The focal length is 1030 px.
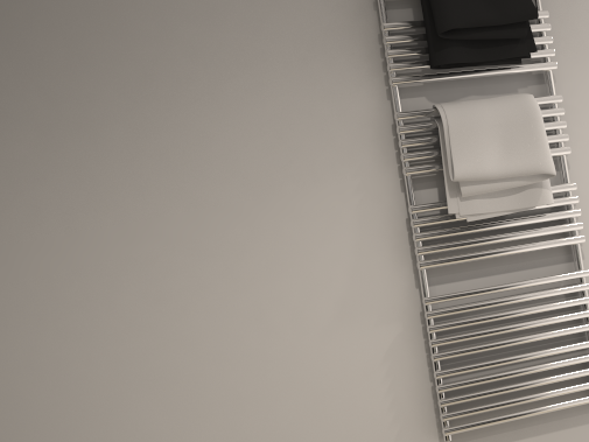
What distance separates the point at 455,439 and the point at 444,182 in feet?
2.10

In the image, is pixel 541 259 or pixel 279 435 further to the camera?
pixel 541 259

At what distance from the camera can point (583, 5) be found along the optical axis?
2751mm

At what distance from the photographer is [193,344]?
2.43 metres

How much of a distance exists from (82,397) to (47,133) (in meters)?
0.59

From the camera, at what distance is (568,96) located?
2.72m

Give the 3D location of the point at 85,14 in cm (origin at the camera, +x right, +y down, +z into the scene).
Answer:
(-48, -48, 241)

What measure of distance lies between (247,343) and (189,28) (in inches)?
29.9

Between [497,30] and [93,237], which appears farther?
[497,30]

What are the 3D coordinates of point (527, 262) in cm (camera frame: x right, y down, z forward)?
(61, 11, 266)

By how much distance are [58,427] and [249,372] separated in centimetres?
44

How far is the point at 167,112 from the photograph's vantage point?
8.03ft

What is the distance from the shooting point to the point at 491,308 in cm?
263

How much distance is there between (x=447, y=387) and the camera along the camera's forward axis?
8.32 feet

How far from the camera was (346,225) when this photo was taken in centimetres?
254

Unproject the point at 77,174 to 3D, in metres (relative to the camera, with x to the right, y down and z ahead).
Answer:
(-0.49, -0.11, 2.39)

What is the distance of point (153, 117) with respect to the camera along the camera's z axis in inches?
96.0

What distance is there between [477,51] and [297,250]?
675 mm

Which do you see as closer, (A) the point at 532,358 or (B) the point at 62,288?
(B) the point at 62,288

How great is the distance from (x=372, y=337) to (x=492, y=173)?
1.65 feet

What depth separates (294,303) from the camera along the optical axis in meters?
2.50
